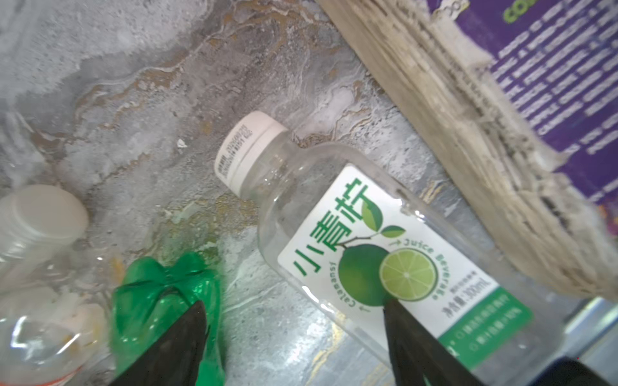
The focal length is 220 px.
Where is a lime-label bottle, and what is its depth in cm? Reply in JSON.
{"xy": [384, 261], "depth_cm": 9.1}
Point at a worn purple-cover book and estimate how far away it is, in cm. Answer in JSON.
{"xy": [468, 133], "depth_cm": 9.5}
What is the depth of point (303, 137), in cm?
13.2
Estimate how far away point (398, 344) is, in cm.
7.0
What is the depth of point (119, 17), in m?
0.14
